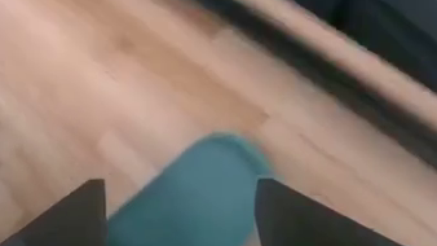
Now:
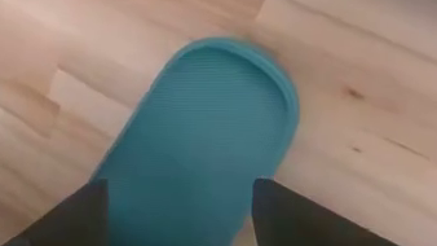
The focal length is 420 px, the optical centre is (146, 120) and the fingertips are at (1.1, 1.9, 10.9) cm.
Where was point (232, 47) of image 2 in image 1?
[240, 142]
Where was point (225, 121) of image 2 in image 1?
[223, 192]
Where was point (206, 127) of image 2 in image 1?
[209, 193]
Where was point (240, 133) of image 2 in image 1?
[231, 203]
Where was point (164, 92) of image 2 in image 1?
[183, 163]
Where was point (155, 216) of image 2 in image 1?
out of view
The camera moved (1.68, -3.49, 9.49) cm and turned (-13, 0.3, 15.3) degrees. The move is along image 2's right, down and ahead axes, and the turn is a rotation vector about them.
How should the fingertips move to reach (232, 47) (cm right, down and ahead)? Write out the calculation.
Match in image 1: (240, 142)
Lens distortion: small
Without the rotation = (240, 142) rotated by (13, -0.3, -15.3) degrees = (229, 21)
Shift in y = 21 - 47 = -26 px
Pixels from centre = 21 - 120 = -99 px
Depth = (focal length * move down - pixels from centre * move ahead) / shift = (420 * (-3.49) - (-99) * 9.49) / (-26) = (-1465.8 - (-939.51)) / (-26) = -526.29 / (-26) = 20.2 cm
Right of the camera = (x - centre x) * depth / focal length = (232 - 146) * 20.2 / 420 = 4.1 cm
Down from the camera = (y - centre y) * depth / focal length = (47 - 120) * 20.2 / 420 = -3.5 cm
Offset = (right, down, depth) - fingertips = (4.1, -3.5, 20.2) - (1.1, 1.9, 10.9) = (3.0, -5.4, 9.3) cm
If I closed now, would that point be between the fingertips? no
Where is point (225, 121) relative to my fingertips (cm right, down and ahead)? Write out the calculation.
Match in image 1: (223, 192)
Lens distortion: small
Without the rotation = (223, 192) rotated by (13, -0.3, -15.3) degrees = (224, 75)
Shift in y = 75 - 121 = -46 px
Pixels from centre = 75 - 120 = -45 px
Depth = (focal length * move down - pixels from centre * move ahead) / shift = (420 * (-3.49) - (-45) * 9.49) / (-46) = (-1465.8 - (-427.05)) / (-46) = -1038.75 / (-46) = 22.6 cm
Right of the camera = (x - centre x) * depth / focal length = (225 - 146) * 22.6 / 420 = 4.3 cm
Down from the camera = (y - centre y) * depth / focal length = (121 - 120) * 22.6 / 420 = 0.1 cm
Offset = (right, down, depth) - fingertips = (4.3, 0.1, 22.6) - (1.1, 1.9, 10.9) = (3.2, -1.8, 11.7) cm
If I closed now, would that point be between the fingertips? no
